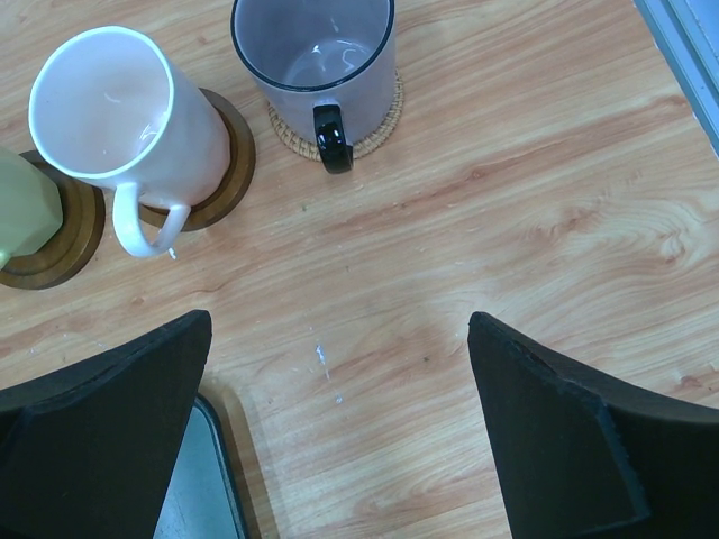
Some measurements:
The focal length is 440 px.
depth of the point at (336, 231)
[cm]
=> 31.0 centimetres
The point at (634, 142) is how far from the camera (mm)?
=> 290 millimetres
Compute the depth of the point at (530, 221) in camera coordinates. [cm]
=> 29.2 centimetres
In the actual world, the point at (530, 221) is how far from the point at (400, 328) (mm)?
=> 113 millimetres
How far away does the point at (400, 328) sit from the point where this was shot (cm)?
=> 29.4 centimetres
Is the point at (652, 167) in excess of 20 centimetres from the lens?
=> yep
